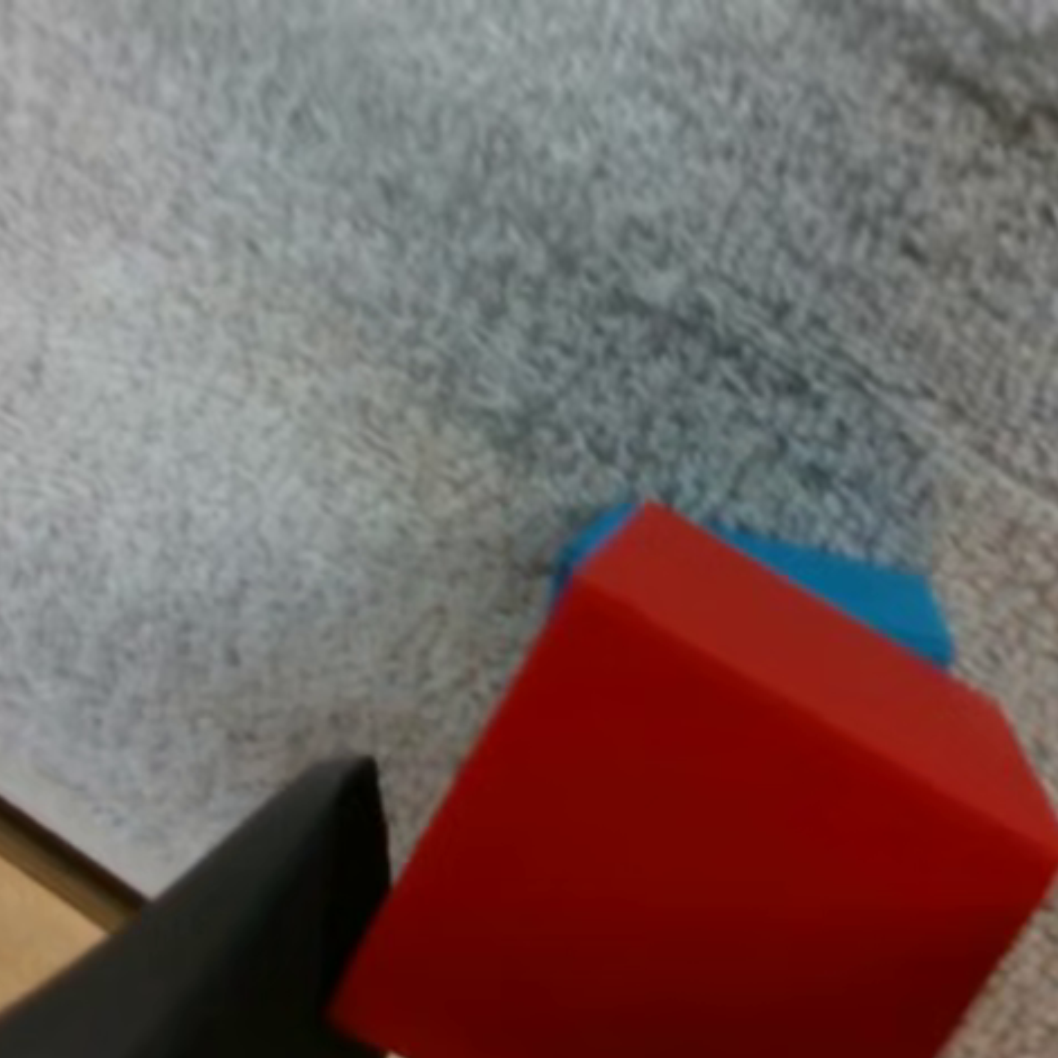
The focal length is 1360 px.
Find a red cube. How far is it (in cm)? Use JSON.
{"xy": [731, 843], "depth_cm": 9.8}
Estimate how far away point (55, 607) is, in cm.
18.1
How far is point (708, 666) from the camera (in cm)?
9.6
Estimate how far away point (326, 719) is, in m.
0.179
